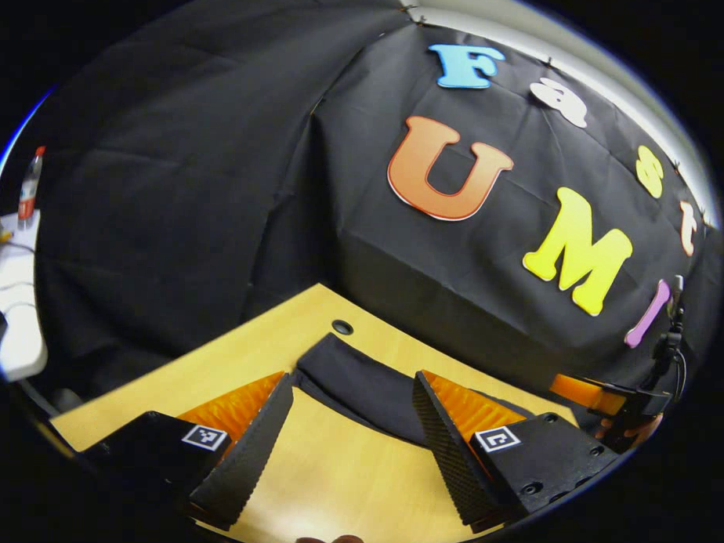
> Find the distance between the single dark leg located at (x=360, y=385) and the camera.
~14.7 in
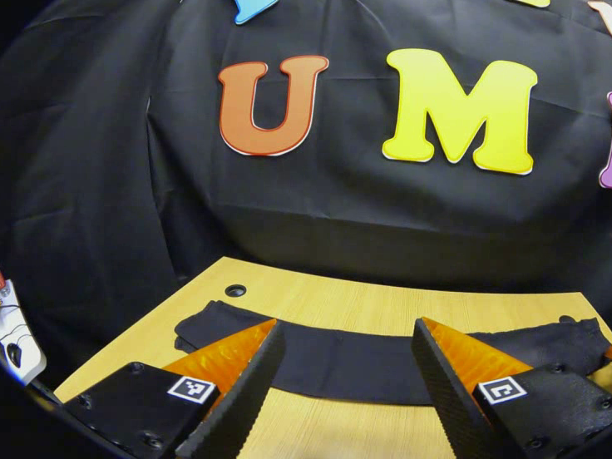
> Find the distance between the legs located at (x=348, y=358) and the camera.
~15.2 in
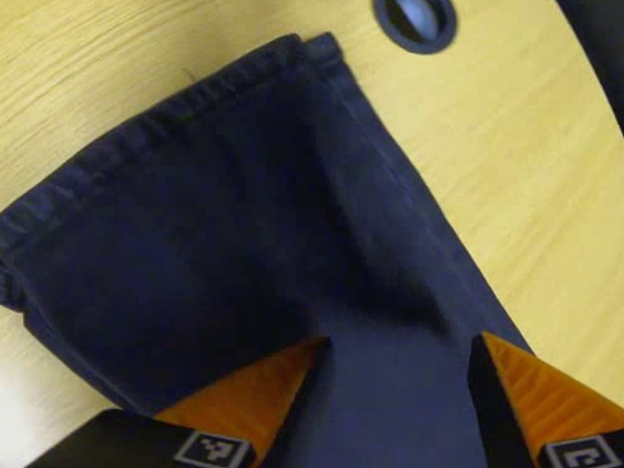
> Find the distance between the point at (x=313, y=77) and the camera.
~6.0 in
